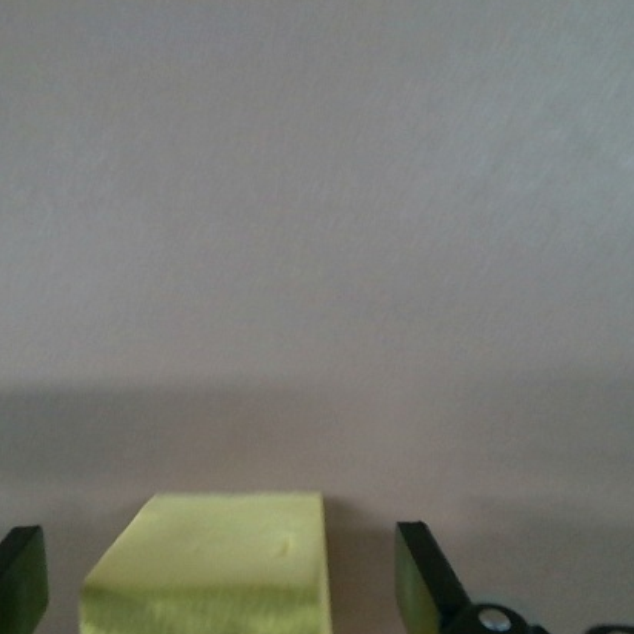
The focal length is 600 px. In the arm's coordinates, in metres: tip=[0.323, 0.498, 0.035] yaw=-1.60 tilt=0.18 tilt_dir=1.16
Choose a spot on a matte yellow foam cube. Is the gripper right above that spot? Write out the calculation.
Matte yellow foam cube: pixel (210, 591)
Where the gripper would land: (222, 531)
Error right in the image ≈ 0.003 m
Error up in the image ≈ -0.002 m
Image right, in the arm's axes = (cos(yaw), sin(yaw)) = (cos(-1.60), sin(-1.60)) = (-0.029, -1.000)
Image up, in the arm's axes = (-sin(yaw), cos(yaw)) = (1.000, -0.029)
Move = error right × image right + error up × image up = 0.003 × (-0.029, -1.000) + (-0.002) × (1.000, -0.029) = (-0.002, -0.003) m
New position = tip + move = (0.323, 0.498) + (-0.002, -0.003) = (0.321, 0.495) m
Length of the move = √((-0.002)² + (-0.003)²) = 0.004 m
Lined up (within 0.02 m)? 0.004 < 0.02, so yes
